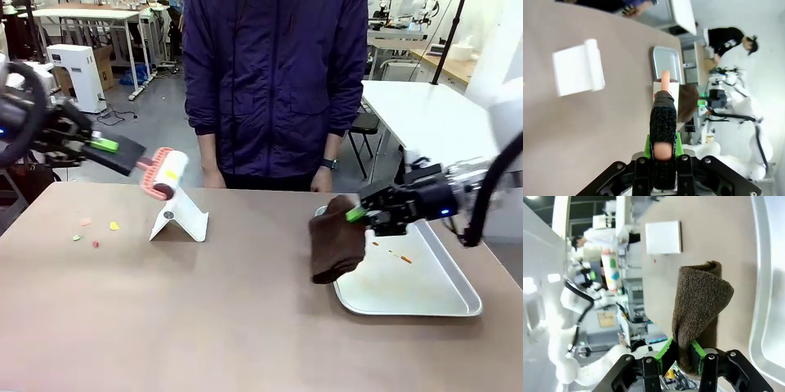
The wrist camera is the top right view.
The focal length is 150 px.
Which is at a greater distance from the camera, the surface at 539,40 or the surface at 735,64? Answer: surface at 735,64
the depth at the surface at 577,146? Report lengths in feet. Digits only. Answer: 1.1
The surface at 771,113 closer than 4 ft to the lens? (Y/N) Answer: N
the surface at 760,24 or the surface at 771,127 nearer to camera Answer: surface at 760,24
